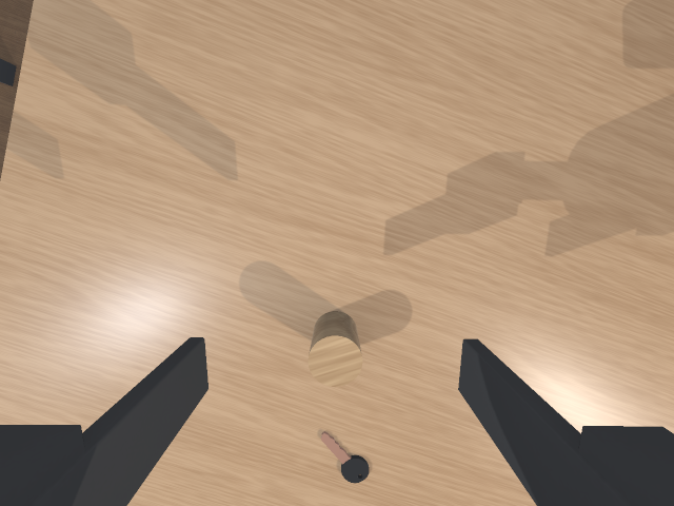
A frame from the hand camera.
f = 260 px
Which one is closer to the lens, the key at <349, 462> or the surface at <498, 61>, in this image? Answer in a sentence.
It looks like the surface at <498, 61> is nearer.
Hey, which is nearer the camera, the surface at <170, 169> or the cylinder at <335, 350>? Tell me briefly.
The cylinder at <335, 350>, I think.
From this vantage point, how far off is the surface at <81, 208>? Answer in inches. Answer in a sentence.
The camera is 7.3 inches from the surface at <81, 208>.
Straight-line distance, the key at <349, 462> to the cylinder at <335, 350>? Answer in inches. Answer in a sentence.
It's about 4.8 inches.
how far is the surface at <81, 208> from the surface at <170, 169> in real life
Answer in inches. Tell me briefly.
About 2.7 inches.
